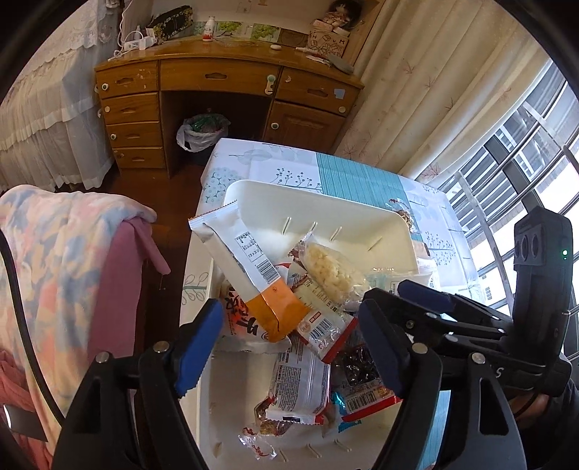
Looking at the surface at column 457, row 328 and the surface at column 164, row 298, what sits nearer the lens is the surface at column 457, row 328.
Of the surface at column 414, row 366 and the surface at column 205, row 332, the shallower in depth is the surface at column 414, row 366.
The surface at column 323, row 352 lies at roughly 191 millimeters from the camera.
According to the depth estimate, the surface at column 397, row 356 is 69 millimeters from the camera.
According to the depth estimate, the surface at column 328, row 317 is 214 millimeters from the camera.
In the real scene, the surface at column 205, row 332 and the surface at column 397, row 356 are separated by 81 millimeters, point to point.
